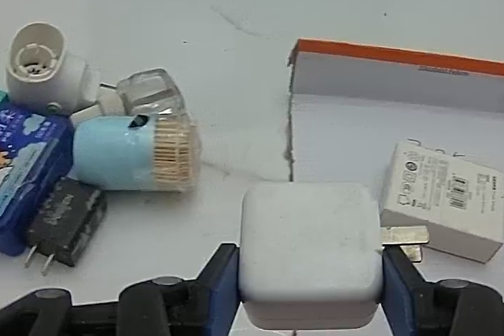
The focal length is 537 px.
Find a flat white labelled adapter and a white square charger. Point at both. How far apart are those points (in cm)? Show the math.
Flat white labelled adapter: at (447, 198), depth ~ 31.0 cm
White square charger: at (308, 248), depth ~ 14.0 cm
Gap in the image plane ~ 8.1 cm
Depth gap = 31.0 - 14.0 = 17.0 cm
Straight-line distance = sqrt(gap in the image plane**2 + depth gap**2) = sqrt(8.1**2 + 17.0**2) = 18.8 cm
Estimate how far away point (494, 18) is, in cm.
51.4
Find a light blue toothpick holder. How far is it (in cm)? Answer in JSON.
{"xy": [134, 152], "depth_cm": 28.5}
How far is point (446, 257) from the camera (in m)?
0.312
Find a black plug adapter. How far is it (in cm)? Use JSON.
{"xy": [63, 220], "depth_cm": 26.9}
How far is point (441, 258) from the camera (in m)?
0.311
